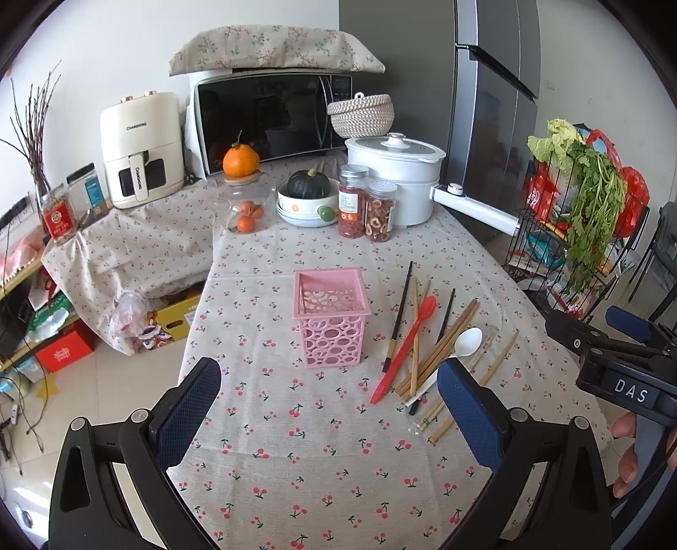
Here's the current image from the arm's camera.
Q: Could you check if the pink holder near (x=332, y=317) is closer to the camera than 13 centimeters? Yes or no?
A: No
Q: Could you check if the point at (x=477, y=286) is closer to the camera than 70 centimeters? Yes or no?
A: Yes
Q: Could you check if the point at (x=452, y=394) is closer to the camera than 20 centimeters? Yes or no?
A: Yes
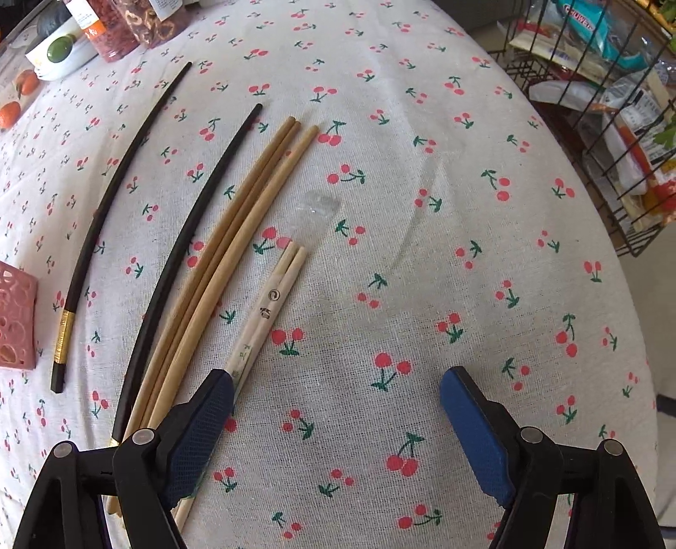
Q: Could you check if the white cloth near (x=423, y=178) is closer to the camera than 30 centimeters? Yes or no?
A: Yes
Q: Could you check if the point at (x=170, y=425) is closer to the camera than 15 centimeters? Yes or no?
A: Yes
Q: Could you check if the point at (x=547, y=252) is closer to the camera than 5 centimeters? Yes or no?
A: No
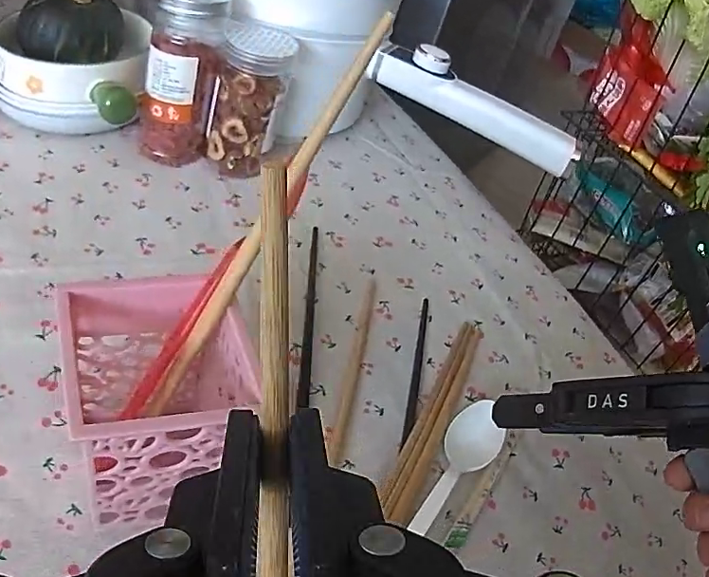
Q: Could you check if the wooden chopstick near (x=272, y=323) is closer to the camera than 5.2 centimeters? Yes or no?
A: No
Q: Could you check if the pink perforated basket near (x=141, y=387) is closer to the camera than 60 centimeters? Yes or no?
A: Yes
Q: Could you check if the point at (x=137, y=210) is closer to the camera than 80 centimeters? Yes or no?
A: Yes
